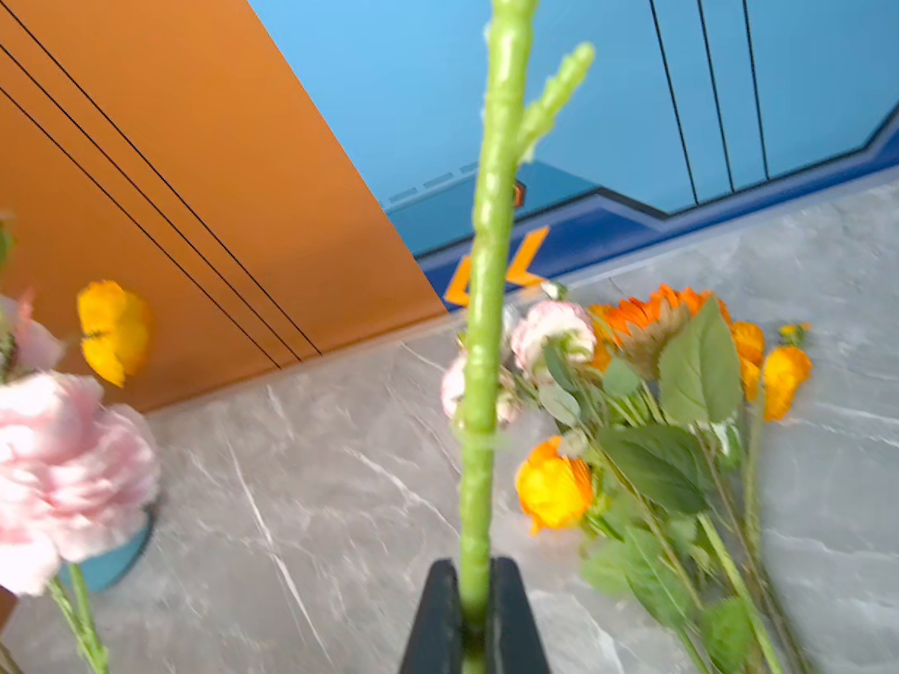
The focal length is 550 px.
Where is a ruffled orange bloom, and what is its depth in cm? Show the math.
Pixel: (555, 487)
Edge pixels: (518, 493), (590, 475)
Size in pixels = sqrt((590 - 518)^2 + (493 - 475)^2) = 74 px
True size ≈ 5.7 cm
Depth = focal length * true size / size in pixels = 550 * 5.7 / 74 = 42.4 cm
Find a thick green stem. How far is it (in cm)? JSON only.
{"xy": [734, 576], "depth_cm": 33.5}
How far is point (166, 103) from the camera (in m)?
0.545
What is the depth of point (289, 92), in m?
0.535
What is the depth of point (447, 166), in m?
0.580
